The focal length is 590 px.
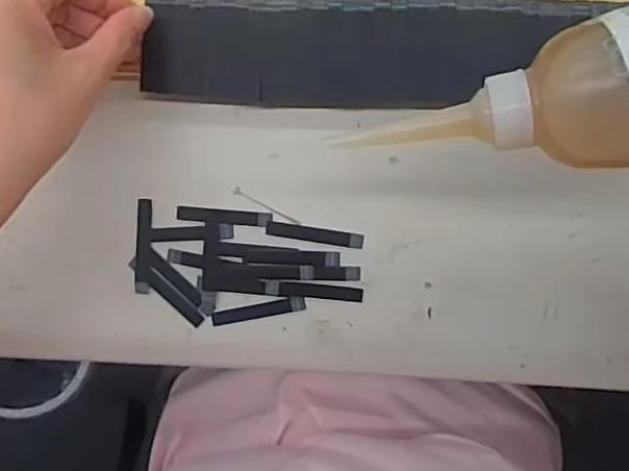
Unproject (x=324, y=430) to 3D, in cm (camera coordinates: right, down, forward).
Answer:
(0.7, 13.7, 41.4)

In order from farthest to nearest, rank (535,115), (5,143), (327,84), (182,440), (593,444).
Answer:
(593,444) → (182,440) → (327,84) → (5,143) → (535,115)

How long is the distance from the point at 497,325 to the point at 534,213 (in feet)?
0.236

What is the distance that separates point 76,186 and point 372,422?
257 millimetres

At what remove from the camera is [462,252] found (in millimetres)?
361

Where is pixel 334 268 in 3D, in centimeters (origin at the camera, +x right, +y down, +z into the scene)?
(1.3, 2.0, 36.8)

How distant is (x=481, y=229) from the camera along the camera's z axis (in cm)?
35.7

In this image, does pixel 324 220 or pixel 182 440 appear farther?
pixel 182 440

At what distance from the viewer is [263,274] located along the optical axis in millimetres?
372

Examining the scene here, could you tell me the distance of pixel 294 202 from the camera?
1.209ft

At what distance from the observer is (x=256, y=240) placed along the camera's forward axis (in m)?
0.372

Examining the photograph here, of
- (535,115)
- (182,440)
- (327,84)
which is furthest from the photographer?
(182,440)

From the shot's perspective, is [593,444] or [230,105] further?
[593,444]

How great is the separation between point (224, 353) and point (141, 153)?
13.8 cm

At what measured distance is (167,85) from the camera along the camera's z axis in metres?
0.358

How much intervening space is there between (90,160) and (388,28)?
0.201m

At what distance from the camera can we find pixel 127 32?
0.324 metres

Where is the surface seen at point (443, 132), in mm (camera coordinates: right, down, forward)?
(51, -41, 235)

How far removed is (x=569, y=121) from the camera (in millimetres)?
206

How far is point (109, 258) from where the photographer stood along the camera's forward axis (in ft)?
1.258

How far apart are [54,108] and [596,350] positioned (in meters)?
0.333

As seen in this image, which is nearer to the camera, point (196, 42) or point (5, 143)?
point (5, 143)

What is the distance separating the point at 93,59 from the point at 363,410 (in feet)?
0.953
